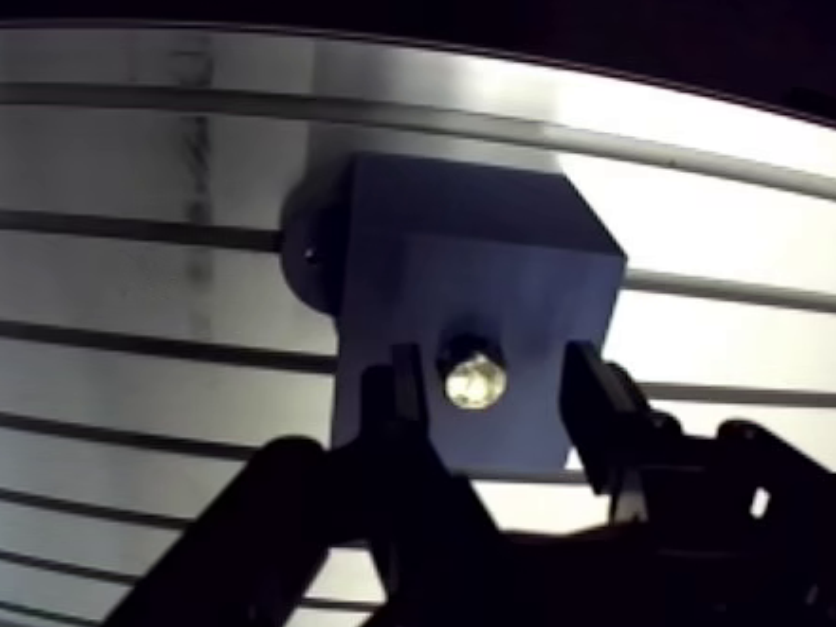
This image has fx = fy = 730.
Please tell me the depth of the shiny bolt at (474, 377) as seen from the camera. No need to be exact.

19 cm.

